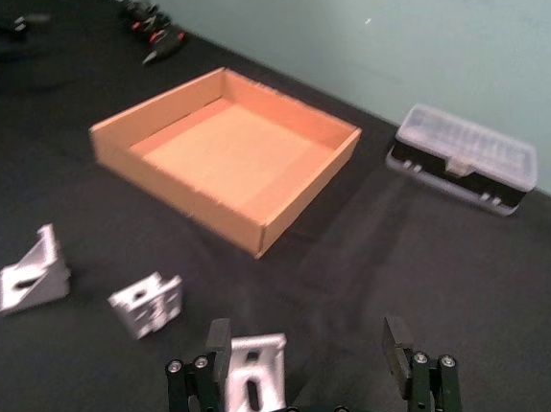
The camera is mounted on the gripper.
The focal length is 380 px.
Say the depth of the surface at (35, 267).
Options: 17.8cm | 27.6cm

27.6cm

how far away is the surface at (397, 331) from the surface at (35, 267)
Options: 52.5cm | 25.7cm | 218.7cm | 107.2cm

25.7cm

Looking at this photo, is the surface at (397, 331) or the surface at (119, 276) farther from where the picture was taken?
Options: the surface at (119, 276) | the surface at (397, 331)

the surface at (119, 276)

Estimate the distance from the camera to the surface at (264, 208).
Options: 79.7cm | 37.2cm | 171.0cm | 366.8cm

37.2cm

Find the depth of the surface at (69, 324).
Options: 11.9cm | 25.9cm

25.9cm

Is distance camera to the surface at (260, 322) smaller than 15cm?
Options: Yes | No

No

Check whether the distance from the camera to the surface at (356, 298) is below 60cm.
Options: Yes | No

Yes

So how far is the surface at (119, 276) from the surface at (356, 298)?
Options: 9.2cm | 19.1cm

19.1cm

